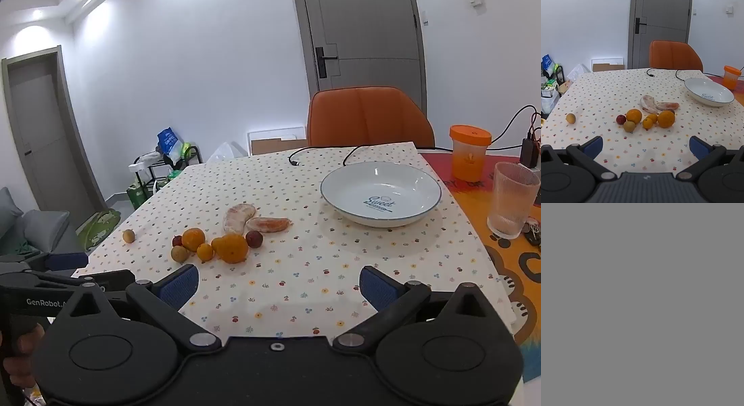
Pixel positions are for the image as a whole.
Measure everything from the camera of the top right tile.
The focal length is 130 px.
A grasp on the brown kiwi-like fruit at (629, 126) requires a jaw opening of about 2.9 centimetres.
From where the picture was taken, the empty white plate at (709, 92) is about 52.3 centimetres away.
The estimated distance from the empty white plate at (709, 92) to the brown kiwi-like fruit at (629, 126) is 39.7 centimetres.
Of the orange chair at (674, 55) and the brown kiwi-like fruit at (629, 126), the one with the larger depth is the orange chair.
